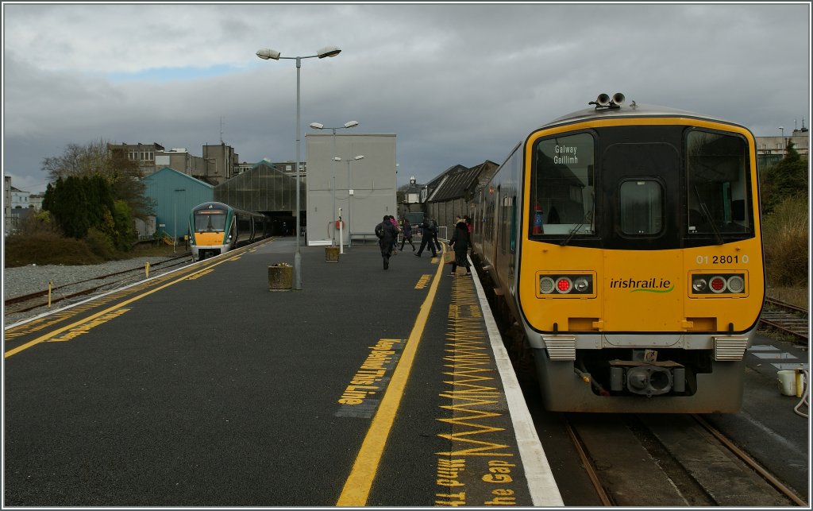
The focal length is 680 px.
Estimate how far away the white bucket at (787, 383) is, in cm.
853.1
